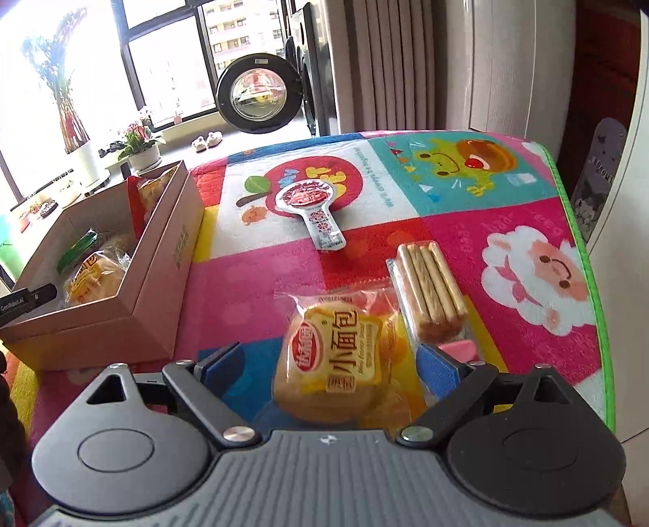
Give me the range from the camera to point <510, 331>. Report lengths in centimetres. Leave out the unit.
17.6
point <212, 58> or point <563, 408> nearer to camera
point <563, 408>
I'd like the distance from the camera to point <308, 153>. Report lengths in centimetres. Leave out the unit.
38.6
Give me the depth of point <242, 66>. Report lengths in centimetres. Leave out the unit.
134.9
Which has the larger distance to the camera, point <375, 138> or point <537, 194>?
point <375, 138>
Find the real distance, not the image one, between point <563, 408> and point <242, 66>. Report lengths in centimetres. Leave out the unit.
183.5
